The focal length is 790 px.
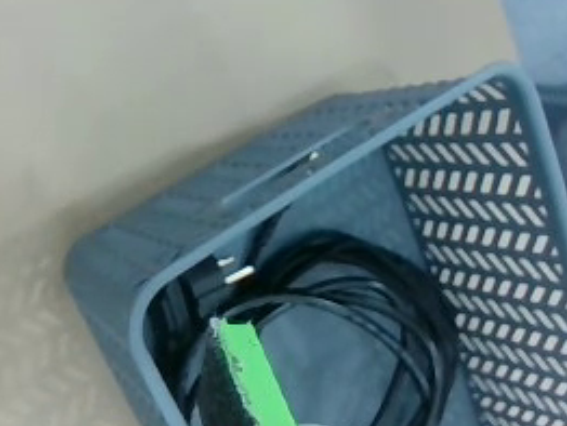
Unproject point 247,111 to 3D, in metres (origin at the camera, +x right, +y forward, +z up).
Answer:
(-0.017, 0.378, 0.049)

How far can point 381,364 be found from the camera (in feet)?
1.47

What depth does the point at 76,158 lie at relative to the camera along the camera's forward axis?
1.222 feet

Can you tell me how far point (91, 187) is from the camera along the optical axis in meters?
0.37

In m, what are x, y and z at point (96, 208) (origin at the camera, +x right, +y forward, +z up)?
(-0.090, 0.375, 0.001)

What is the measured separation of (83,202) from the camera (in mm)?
374

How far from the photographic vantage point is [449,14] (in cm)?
38.3

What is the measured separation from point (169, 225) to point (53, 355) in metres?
0.11

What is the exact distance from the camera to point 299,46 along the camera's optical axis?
37.8 cm

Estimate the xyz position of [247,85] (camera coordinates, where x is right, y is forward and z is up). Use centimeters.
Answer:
(-1.7, 37.7, 6.1)

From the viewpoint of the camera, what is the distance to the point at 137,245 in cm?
32.3

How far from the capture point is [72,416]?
0.38m

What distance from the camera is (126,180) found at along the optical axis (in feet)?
1.23
